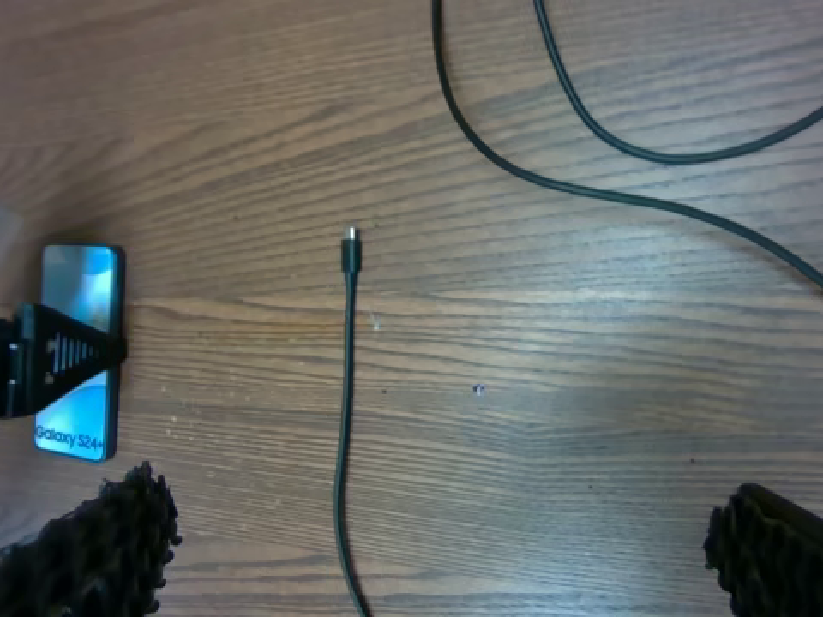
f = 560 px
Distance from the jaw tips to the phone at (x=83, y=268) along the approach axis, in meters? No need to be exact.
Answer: Along the tool axis, the phone at (x=83, y=268) sits beyond the tool tip by 0.30 meters.
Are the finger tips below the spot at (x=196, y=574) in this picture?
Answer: No.
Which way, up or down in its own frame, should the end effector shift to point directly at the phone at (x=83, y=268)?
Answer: To aim directly at the phone at (x=83, y=268), the end effector must shift, in its own frame, down.
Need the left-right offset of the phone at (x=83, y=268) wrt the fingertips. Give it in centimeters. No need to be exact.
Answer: Measured left/right from the fingertips, the phone at (x=83, y=268) sits 27 centimeters left.
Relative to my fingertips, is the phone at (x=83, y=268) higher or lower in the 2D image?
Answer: The phone at (x=83, y=268) is higher in the 2D image.
